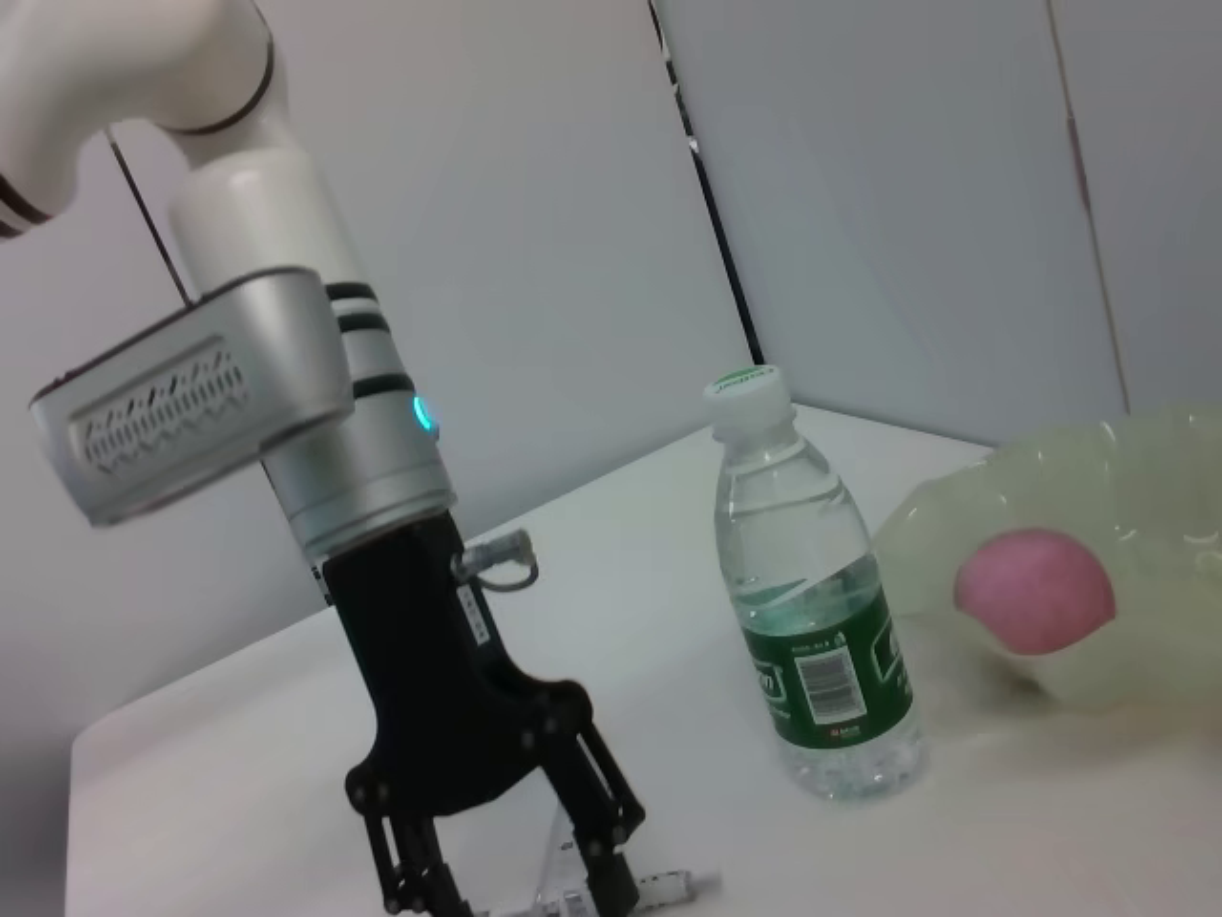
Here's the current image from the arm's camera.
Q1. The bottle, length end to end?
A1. About 182 millimetres

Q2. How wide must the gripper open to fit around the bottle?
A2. About 58 millimetres

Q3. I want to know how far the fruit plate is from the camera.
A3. About 579 millimetres

